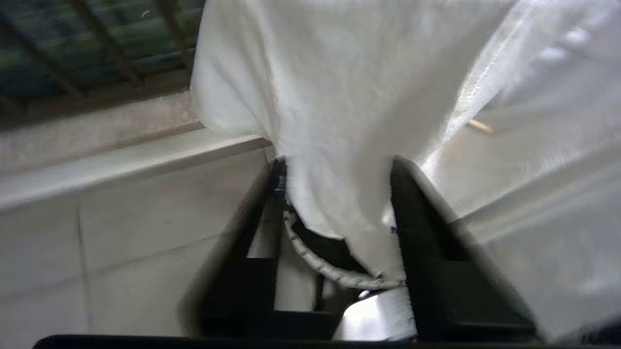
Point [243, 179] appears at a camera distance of 105 centimetres.
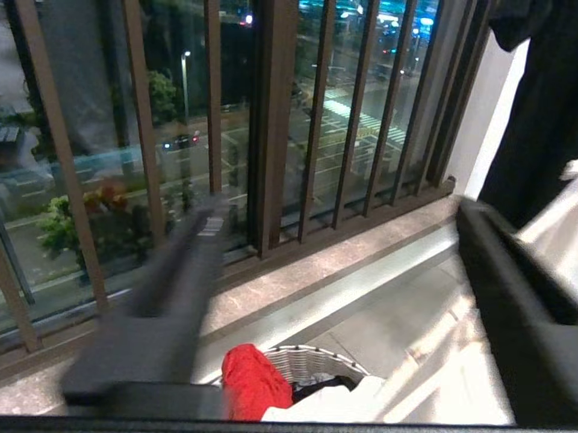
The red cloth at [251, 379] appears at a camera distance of 69 centimetres.
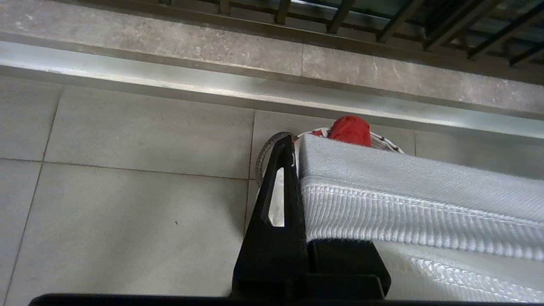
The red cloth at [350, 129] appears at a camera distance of 57 centimetres.
